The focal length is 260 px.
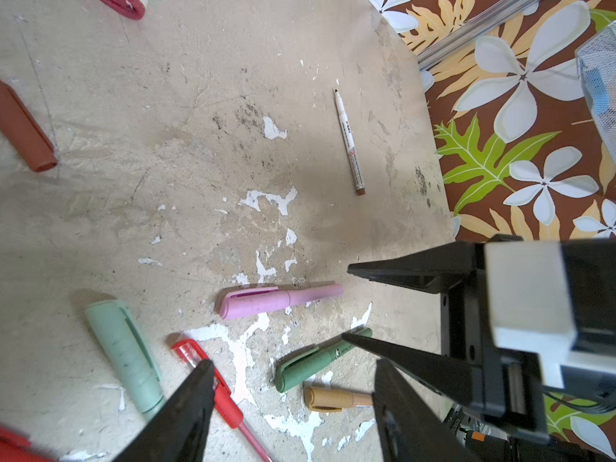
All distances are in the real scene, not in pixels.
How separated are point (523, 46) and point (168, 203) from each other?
2.693ft

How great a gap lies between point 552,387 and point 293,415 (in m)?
0.167

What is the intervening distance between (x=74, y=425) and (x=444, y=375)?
0.186m

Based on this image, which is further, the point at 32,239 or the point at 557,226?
the point at 557,226

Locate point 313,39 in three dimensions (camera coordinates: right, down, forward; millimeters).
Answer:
(6, -226, 326)

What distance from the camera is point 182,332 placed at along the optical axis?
0.157 meters

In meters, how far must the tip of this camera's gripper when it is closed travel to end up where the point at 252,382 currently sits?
0.110

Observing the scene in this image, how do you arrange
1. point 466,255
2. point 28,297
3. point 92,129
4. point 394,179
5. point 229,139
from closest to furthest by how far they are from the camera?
point 28,297 → point 92,129 → point 466,255 → point 229,139 → point 394,179

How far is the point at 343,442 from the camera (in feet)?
0.800

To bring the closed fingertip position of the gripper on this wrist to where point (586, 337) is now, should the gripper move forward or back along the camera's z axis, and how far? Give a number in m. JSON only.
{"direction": "back", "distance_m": 0.017}

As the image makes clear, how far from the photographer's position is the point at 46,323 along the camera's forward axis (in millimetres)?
114

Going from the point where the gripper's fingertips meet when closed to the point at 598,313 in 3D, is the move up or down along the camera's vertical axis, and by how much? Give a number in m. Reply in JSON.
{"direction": "up", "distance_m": 0.027}

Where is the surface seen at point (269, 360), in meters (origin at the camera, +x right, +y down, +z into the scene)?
(-0.030, 0.093, 0.199)

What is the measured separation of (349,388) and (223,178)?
8.80 inches

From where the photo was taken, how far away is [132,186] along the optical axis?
0.488 feet

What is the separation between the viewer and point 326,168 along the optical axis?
297mm

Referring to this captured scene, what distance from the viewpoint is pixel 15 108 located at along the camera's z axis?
0.111 m

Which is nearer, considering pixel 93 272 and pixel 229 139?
pixel 93 272

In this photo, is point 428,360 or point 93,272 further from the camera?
point 428,360

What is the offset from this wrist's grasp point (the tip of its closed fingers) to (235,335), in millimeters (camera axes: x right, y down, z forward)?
(-47, 20, 86)

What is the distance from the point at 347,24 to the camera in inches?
16.08

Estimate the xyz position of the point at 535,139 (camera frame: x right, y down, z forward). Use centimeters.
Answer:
(49.7, -18.9, 59.3)

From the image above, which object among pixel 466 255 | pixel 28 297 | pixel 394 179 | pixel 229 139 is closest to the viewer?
pixel 28 297

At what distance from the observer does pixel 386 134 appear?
444 millimetres

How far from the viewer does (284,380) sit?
0.192 meters

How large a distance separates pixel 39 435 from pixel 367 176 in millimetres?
363

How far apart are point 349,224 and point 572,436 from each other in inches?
27.04
